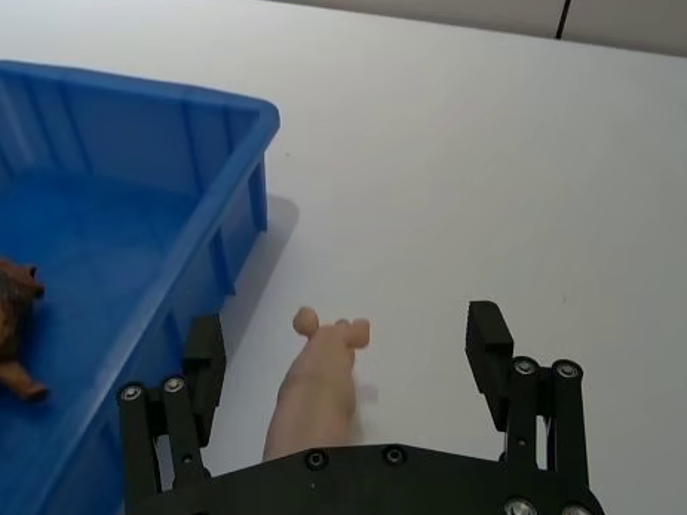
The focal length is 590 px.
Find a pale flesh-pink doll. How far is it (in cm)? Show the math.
Pixel: (321, 391)
Edges: (282, 383), (356, 398)
Size in the image = √((356 − 282)² + (398 − 383)²) = 76 px
True size ≈ 2.7 cm
Distance = focal length × true size / size in the image = 590 × 2.7 / 76 = 21.0 cm
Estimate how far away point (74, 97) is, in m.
0.321
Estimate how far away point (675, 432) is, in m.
0.243
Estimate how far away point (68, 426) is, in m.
0.172
